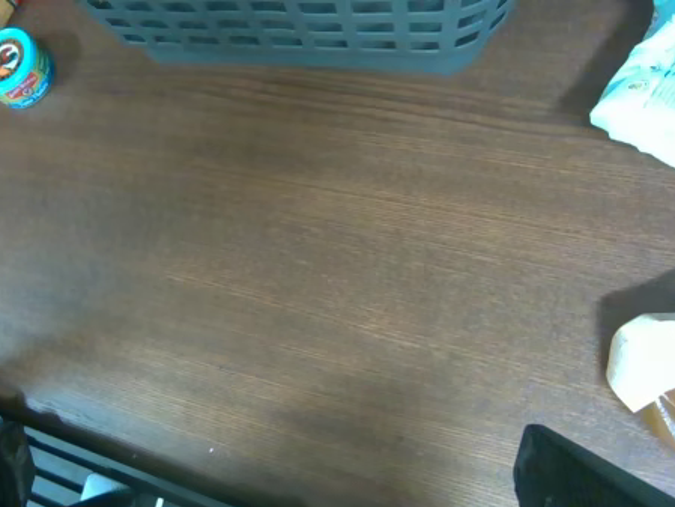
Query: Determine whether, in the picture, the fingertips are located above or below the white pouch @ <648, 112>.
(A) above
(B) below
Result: (B) below
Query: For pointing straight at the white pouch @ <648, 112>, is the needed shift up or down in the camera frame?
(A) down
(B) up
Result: (B) up
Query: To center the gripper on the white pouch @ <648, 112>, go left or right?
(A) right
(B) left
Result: (A) right
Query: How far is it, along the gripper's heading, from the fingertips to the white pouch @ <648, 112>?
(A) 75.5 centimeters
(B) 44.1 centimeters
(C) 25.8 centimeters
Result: (C) 25.8 centimeters
